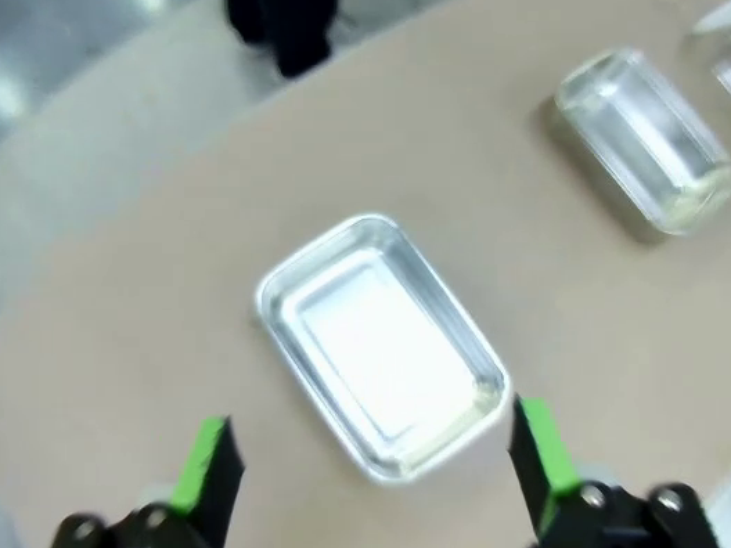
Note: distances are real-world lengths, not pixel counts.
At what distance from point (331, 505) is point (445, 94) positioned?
1.296ft

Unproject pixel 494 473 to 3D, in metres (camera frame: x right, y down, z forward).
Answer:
(0.110, 0.170, 0.395)

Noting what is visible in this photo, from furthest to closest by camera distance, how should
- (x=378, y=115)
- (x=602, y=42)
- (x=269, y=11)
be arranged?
(x=269, y=11) → (x=602, y=42) → (x=378, y=115)

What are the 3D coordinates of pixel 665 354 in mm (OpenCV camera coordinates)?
(293, 79, 426)

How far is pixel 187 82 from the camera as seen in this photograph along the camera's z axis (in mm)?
1492

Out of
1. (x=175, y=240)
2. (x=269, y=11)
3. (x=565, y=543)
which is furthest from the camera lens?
(x=269, y=11)

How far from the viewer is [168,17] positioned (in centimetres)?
154.2

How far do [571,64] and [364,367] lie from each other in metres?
0.396

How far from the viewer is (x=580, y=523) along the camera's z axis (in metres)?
0.084

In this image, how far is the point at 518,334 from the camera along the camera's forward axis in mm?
424

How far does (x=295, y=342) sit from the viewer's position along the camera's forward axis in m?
0.410

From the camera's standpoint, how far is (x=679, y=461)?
40.3cm

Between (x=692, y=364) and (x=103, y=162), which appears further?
(x=103, y=162)

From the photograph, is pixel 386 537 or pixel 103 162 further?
pixel 103 162

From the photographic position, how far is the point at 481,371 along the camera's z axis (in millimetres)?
398

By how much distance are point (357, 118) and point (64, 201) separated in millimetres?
1315

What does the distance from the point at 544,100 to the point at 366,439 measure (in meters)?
0.377

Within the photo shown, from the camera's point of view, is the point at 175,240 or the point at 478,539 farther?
the point at 175,240

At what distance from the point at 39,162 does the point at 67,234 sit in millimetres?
307

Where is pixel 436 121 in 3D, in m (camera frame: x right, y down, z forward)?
(0.069, -0.148, 0.468)

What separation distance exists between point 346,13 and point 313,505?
1.615 m

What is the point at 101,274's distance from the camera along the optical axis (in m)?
0.414

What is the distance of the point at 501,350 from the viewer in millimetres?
420
